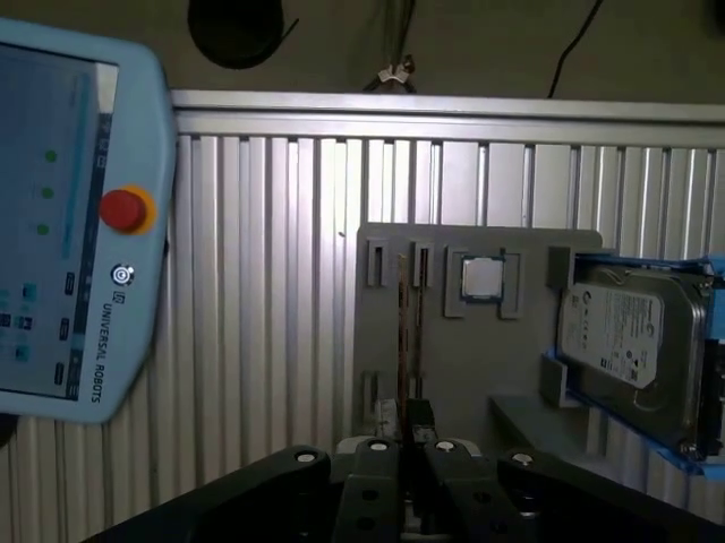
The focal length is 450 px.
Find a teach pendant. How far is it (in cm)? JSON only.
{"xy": [68, 226], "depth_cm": 33.7}
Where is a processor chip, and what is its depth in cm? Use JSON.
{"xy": [482, 276], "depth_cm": 36.1}
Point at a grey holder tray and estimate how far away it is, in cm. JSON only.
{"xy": [453, 373], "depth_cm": 37.9}
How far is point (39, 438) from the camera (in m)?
0.380
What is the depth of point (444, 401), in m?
0.380
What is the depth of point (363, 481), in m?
0.095
